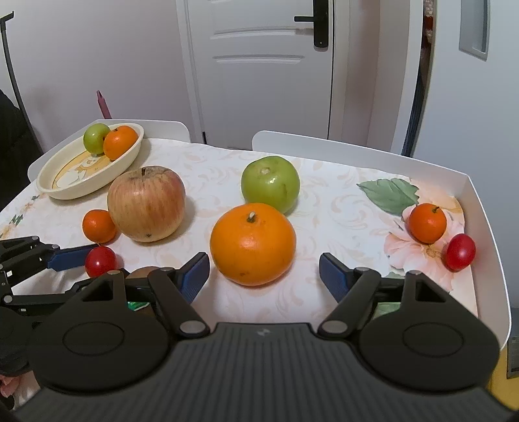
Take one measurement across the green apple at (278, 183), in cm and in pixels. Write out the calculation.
Physical size ~ 5.2 cm
Edge pixels: (243, 172), (299, 190)
Size in the image = sqrt((299 - 243)**2 + (190 - 172)**2) = 59 px
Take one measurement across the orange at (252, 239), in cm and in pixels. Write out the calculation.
Physical size ~ 5.6 cm
Edge pixels: (240, 206), (267, 282)
Size in the image = sqrt((267 - 240)**2 + (282 - 206)**2) = 81 px
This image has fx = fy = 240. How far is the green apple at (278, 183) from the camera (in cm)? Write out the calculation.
Depth = focal length * physical size / size in the image = 240 * 5.2 / 59 = 21.2 cm
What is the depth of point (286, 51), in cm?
94.7
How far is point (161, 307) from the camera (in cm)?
6.6
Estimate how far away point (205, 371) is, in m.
0.041
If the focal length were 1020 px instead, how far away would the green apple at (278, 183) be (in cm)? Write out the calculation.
Depth = focal length * physical size / size in the image = 1020 * 5.2 / 59 = 89.9 cm
